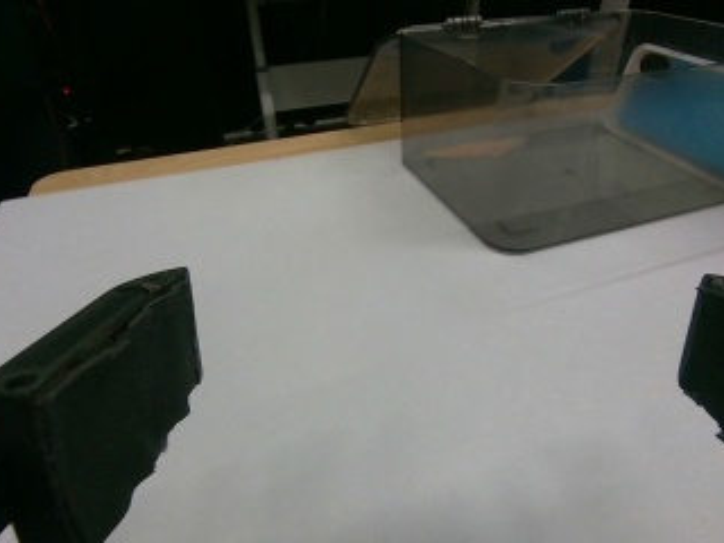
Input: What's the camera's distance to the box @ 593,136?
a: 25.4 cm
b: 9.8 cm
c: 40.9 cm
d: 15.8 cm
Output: a
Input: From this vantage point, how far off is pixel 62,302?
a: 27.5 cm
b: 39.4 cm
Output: a
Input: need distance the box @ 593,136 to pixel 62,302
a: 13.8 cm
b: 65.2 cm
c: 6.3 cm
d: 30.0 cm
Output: d
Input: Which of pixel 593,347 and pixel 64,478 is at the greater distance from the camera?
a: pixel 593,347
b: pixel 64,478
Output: a
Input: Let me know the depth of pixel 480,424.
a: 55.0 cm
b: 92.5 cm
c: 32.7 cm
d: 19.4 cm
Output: d
